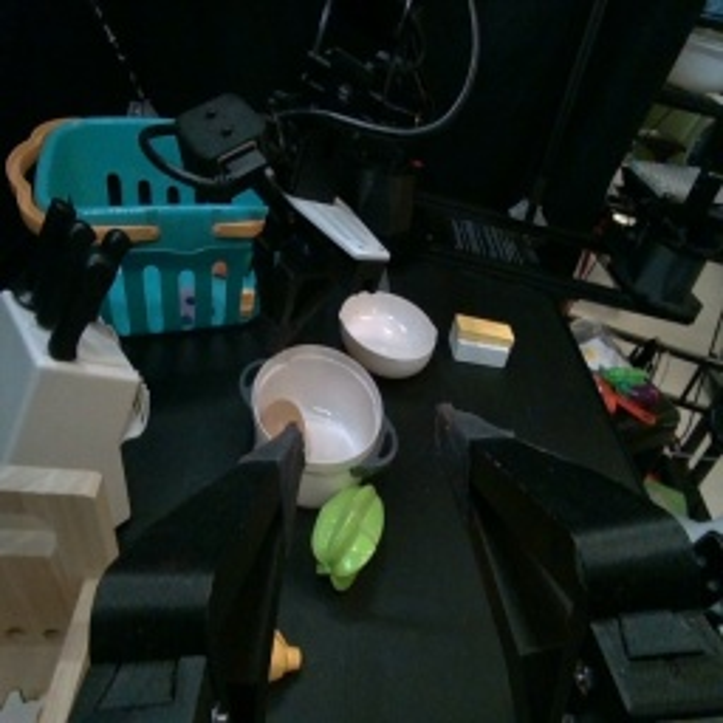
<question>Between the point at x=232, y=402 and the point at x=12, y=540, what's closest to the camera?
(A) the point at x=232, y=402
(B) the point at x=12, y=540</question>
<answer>B</answer>
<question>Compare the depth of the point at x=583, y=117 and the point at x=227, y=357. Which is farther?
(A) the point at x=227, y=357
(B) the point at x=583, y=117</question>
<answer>B</answer>
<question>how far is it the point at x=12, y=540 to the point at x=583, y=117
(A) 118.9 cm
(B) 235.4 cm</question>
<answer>A</answer>
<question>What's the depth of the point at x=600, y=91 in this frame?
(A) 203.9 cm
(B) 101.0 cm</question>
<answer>B</answer>
